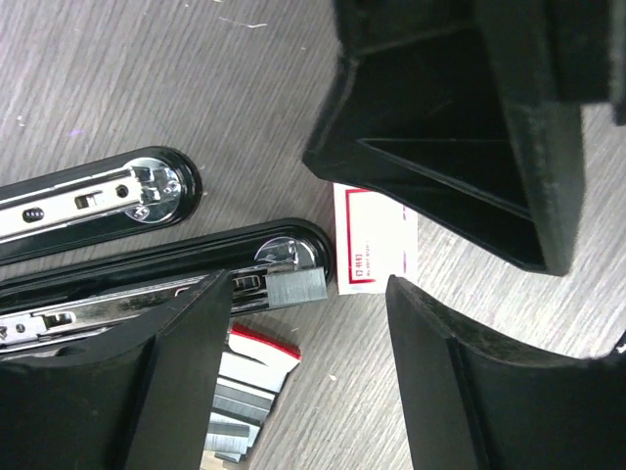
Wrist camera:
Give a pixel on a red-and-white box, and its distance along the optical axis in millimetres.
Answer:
x=376, y=245, 170 mm
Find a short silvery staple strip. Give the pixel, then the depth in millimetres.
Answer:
x=296, y=286, 158 mm
